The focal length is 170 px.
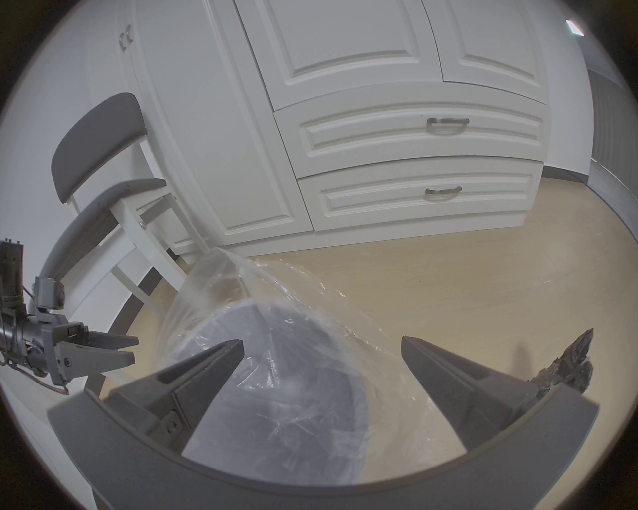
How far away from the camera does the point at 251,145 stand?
0.388 m

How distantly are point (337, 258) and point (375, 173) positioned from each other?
284 mm

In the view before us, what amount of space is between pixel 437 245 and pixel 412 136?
32.9cm

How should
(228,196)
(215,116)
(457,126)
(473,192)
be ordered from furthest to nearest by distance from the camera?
(228,196) > (473,192) > (215,116) > (457,126)

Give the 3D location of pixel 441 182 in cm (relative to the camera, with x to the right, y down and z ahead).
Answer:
(33.1, -19.7, 38.4)

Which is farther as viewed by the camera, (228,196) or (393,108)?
(228,196)

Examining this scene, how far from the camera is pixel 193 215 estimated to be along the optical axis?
57.4 centimetres

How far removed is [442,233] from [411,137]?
0.332 m

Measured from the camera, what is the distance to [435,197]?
0.417 meters

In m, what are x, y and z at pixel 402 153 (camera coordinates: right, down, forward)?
(0.202, -0.247, 0.354)

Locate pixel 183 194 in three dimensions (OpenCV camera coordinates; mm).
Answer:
(-497, -225, 508)

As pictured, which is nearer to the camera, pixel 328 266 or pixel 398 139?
pixel 398 139

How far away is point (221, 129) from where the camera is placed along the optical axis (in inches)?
14.10

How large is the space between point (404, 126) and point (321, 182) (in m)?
0.250

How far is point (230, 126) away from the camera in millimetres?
352

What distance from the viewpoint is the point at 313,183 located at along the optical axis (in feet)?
1.475

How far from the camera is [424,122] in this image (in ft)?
0.960

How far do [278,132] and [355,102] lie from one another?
19.3 cm

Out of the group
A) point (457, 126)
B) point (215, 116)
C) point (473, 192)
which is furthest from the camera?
point (473, 192)

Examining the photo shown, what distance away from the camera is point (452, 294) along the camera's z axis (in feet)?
1.159

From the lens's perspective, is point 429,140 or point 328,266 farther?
point 328,266

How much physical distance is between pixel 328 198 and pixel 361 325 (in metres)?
0.345

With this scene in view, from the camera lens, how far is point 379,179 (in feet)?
1.363
